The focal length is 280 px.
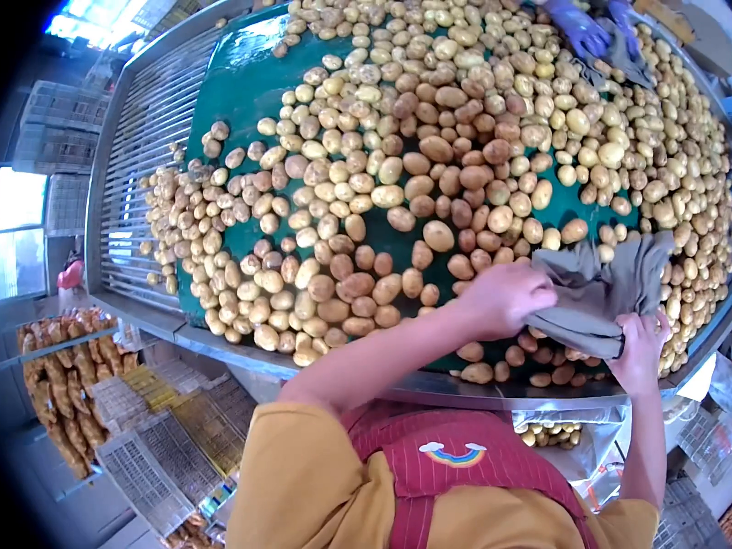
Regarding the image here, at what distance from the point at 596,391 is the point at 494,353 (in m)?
0.248

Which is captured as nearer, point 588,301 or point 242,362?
point 588,301

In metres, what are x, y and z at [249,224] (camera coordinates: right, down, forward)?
(-0.244, -0.103, 0.544)

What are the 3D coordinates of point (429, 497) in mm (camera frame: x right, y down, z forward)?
(43, 173, 163)

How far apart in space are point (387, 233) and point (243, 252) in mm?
309

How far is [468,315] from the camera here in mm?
303

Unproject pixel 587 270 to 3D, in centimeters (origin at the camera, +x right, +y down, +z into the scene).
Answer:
(37.3, -0.8, 36.7)

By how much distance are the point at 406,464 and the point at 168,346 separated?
9.043ft

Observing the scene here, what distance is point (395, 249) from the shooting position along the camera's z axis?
500mm

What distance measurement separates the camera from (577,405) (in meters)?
0.361

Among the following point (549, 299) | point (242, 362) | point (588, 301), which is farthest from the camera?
point (242, 362)

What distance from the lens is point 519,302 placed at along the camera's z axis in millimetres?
288

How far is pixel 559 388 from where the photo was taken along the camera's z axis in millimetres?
395

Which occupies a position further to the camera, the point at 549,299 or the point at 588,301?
the point at 588,301

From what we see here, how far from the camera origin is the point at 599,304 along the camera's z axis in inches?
14.48

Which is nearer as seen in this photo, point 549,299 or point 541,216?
point 549,299

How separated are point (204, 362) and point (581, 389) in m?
2.279

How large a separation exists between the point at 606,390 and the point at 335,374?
20.65 inches

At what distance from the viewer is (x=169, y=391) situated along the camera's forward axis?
156.3 cm

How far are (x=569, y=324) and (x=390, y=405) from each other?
34.1 cm

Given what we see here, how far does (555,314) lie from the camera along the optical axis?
0.292 metres

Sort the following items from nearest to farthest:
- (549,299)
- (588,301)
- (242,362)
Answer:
(549,299), (588,301), (242,362)

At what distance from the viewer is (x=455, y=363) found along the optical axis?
18.25 inches
